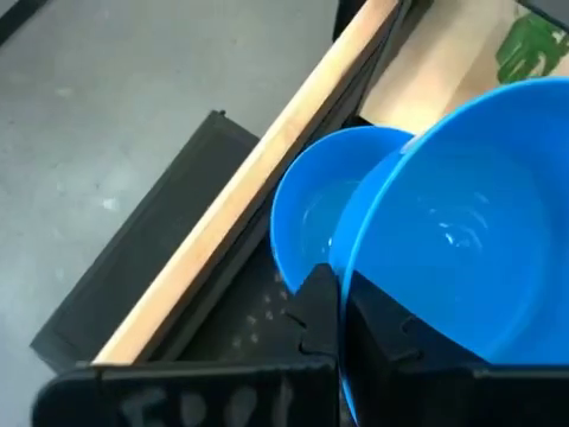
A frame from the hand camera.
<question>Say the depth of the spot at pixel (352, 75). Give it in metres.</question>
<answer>approx. 0.264 metres</answer>
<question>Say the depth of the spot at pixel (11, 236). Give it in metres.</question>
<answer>approx. 1.089 metres</answer>
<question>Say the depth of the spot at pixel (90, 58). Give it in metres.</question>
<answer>approx. 1.223 metres</answer>
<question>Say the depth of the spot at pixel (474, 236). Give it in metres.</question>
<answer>approx. 0.138 metres</answer>
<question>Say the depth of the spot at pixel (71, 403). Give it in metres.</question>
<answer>approx. 0.037 metres</answer>
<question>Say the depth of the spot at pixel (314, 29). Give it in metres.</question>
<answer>approx. 1.255 metres</answer>
